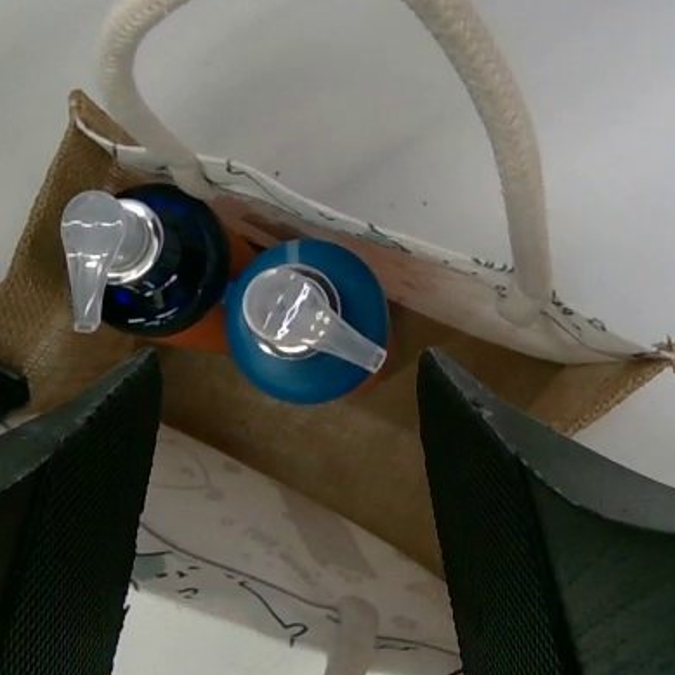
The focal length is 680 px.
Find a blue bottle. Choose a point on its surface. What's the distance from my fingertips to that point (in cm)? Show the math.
Where the fingertips would meet: at (286, 360), depth ≈ 14.9 cm
Blue bottle: at (306, 306), depth ≈ 19.7 cm
Forward = object depth − fingertip depth = 19.7 − 14.9 = 4.8 cm
Right of the fingertips ≈ 0.4 cm
Down from the fingertips ≈ -0.9 cm
Distance = √(forward² + right² + down²) = √(4.8² + 0.4² + (-0.9)²) = 4.9 cm
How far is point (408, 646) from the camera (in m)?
0.21
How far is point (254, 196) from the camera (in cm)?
23.4
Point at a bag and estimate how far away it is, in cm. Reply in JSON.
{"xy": [347, 453], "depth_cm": 33.9}
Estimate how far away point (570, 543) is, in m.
0.07
